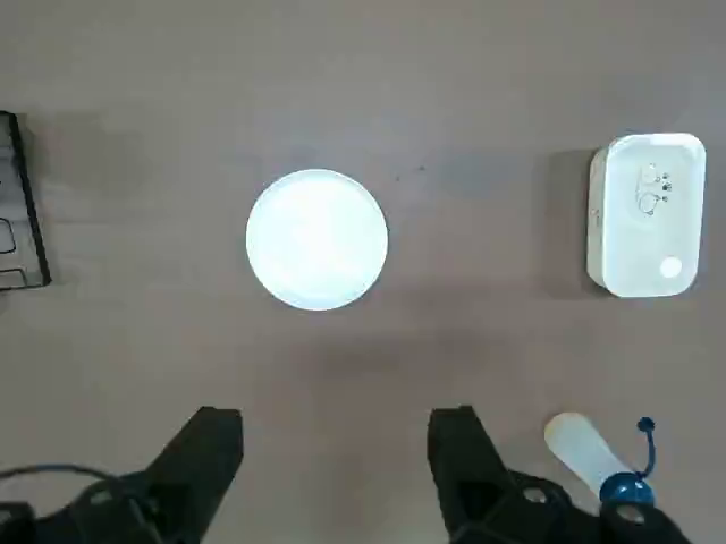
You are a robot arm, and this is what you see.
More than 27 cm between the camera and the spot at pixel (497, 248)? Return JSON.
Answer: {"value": true}
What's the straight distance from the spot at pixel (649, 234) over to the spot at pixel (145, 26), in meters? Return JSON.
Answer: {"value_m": 0.679}
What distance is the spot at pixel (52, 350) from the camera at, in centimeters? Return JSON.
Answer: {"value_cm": 61.4}
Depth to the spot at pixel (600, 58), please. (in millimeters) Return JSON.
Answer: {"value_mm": 561}
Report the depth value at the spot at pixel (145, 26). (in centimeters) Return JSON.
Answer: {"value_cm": 55.0}
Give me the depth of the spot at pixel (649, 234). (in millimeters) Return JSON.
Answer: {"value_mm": 532}
